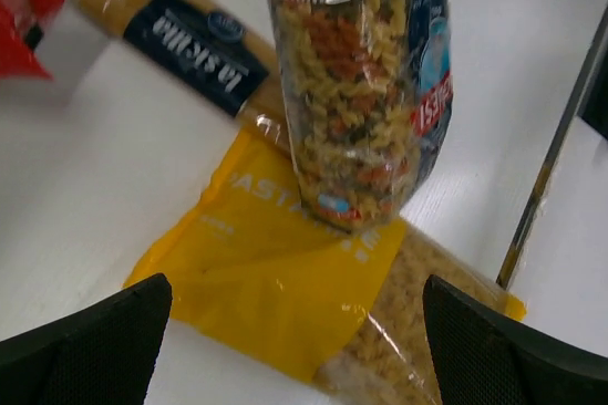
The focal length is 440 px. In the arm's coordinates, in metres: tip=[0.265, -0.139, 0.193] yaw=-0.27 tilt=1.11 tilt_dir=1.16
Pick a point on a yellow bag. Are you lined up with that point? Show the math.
Yellow bag: at (319, 302)
Going straight down, the gripper lands at: (243, 302)
Offset right in the picture: about 0.047 m
Offset up in the picture: about 0.000 m
Picture right, in the arm's axes = (cos(yaw), sin(yaw)) = (cos(-0.27), sin(-0.27)) = (0.964, -0.267)
Picture up, in the arm's axes = (-sin(yaw), cos(yaw)) = (0.267, 0.964)
Move = offset right * picture right + offset up * picture up = 0.047 * (0.964, -0.267) + 0.000 * (0.267, 0.964) = (0.045, -0.013) m
Target = tip + move = (0.265, -0.139) + (0.045, -0.013) = (0.310, -0.152) m
Distance to move = sqrt(0.045^2 + (-0.013)^2) = 0.047 m
Lined up (within 0.02 m)? 0.047 >= 0.02, so no
